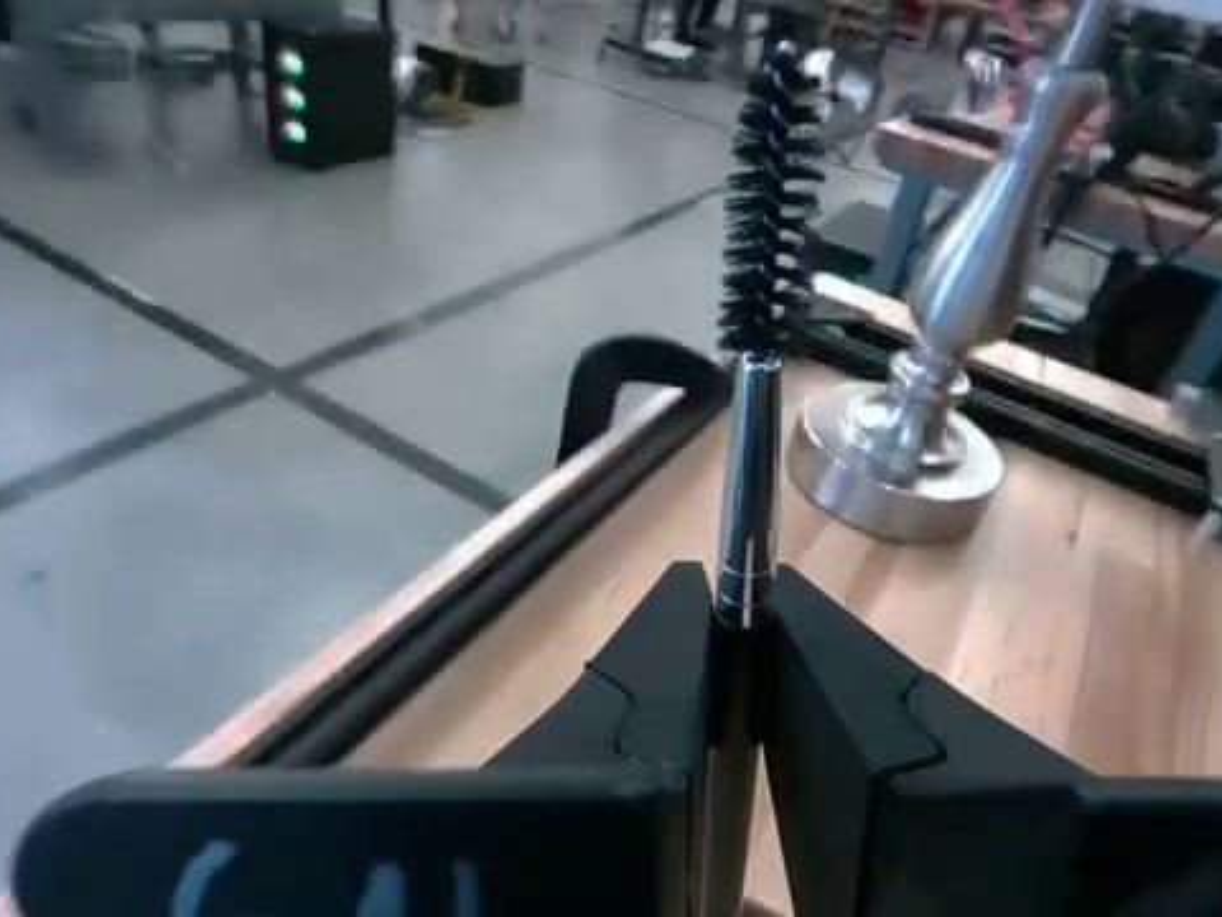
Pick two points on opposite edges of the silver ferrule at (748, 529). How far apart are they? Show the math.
Real size: about 3.1 cm
Edge pixels: (743, 625), (758, 356)
Size in the image = sqrt((758 - 743)^2 + (625 - 356)^2) = 269 px
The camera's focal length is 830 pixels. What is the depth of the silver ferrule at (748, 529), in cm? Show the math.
Depth = focal length * real size / size in the image = 830 * 3.1 / 269 = 9.6 cm
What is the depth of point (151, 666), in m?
1.27
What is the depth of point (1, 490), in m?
1.52
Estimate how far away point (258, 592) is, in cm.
142.8
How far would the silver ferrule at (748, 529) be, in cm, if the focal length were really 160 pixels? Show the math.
Depth = focal length * real size / size in the image = 160 * 3.1 / 269 = 1.8 cm
